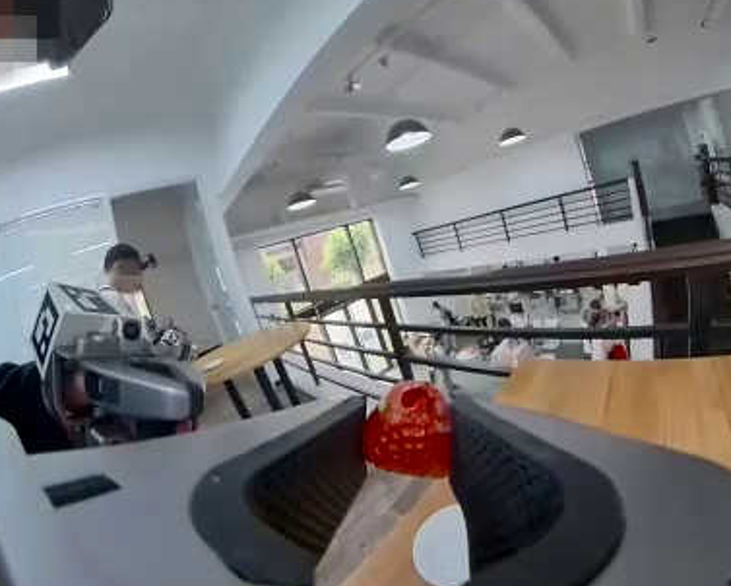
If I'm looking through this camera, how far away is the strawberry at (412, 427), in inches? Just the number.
4.2
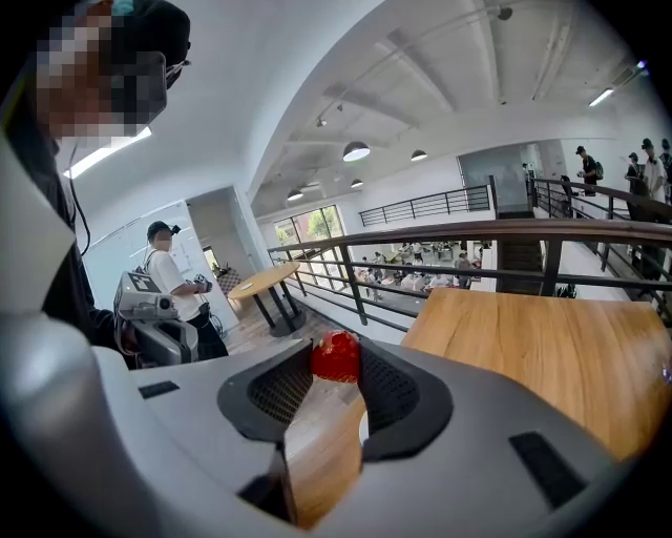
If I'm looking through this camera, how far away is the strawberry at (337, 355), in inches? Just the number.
4.1
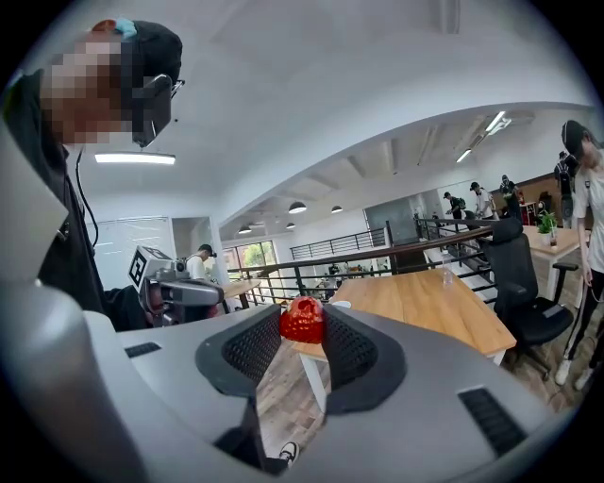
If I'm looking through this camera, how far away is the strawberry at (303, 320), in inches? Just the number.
3.7
